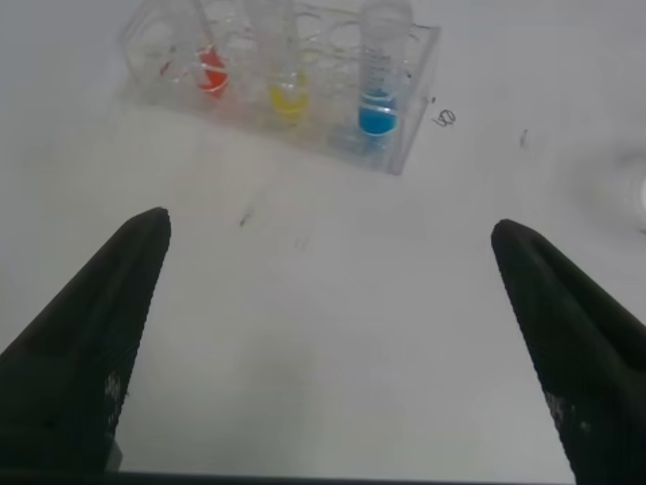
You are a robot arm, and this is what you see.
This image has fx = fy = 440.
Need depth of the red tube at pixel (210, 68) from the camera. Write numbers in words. Thirty-five centimetres
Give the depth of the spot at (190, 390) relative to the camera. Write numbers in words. Twenty-nine centimetres
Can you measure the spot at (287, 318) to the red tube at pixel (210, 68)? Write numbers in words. Twenty-one centimetres
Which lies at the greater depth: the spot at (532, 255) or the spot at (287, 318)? The spot at (287, 318)
